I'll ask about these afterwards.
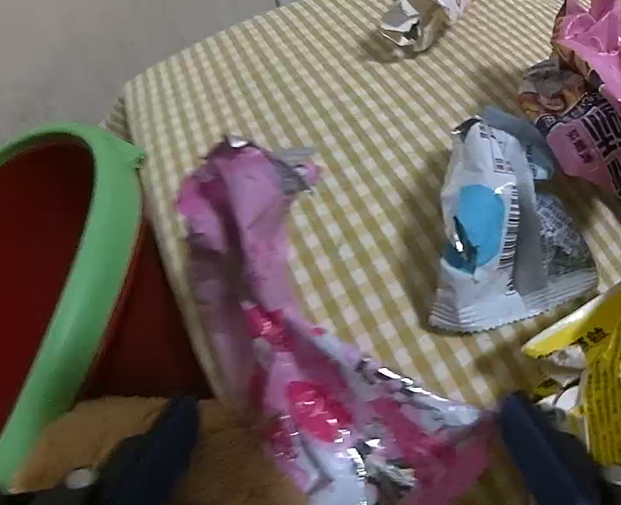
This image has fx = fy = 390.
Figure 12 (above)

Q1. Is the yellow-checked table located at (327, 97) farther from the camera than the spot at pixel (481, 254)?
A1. yes

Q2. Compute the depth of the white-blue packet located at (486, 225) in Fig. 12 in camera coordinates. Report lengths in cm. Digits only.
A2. 12.4

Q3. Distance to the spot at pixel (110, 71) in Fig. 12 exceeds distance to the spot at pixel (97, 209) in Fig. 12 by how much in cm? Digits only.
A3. 23.6

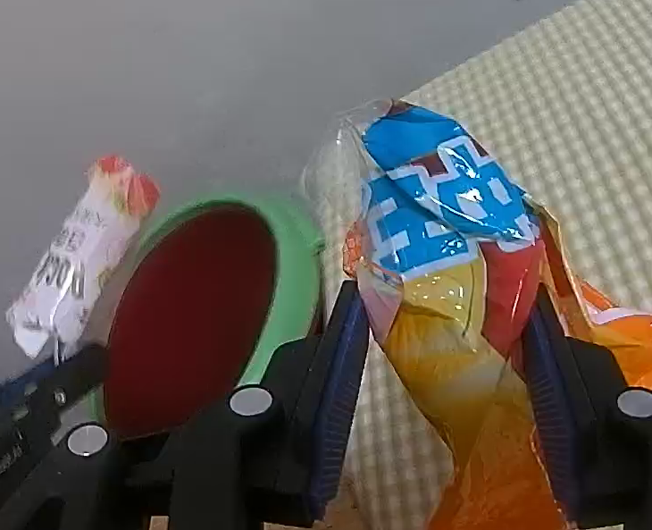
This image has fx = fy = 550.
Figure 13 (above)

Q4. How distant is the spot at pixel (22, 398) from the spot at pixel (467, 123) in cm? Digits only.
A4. 31.1

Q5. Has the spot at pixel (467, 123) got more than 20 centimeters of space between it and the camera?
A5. yes

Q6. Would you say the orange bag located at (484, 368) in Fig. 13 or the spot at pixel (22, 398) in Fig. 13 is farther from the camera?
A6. spot at pixel (22, 398) in Fig. 13

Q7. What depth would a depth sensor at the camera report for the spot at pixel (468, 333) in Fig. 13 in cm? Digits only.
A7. 10.2

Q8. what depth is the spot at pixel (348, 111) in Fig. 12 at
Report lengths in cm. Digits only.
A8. 20.2

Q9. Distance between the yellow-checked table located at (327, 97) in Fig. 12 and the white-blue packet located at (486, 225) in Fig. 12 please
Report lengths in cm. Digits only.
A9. 12.7

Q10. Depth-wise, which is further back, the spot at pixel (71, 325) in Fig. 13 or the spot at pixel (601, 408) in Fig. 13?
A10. spot at pixel (71, 325) in Fig. 13

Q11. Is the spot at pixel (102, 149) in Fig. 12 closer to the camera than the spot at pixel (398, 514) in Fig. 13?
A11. yes

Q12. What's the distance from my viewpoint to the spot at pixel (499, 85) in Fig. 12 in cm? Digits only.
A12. 19.7

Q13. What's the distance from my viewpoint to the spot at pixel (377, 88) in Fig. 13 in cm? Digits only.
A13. 62.7

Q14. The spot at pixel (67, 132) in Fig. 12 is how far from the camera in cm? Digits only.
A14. 21.2

